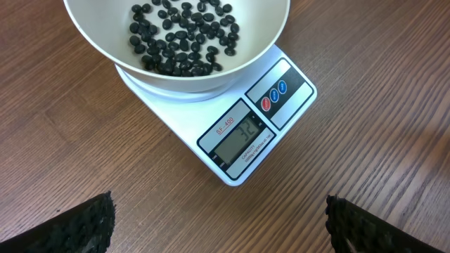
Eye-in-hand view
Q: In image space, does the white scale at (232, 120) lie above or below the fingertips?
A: In the frame, the white scale at (232, 120) is above the fingertips.
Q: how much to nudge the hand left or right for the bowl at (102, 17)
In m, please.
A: Relative to the jaws, the side-to-side position of the bowl at (102, 17) is 0.104 metres to the left.
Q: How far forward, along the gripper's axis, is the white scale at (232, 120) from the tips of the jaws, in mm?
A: Looking down the gripper's axis, the fingertips are behind the white scale at (232, 120) by 144 millimetres.
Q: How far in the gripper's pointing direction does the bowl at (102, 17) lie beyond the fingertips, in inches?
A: To be level with the bowl at (102, 17), the gripper must still advance 5.6 inches.
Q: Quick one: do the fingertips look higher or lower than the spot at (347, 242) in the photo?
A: In the photo, the fingertips appear higher than the spot at (347, 242).
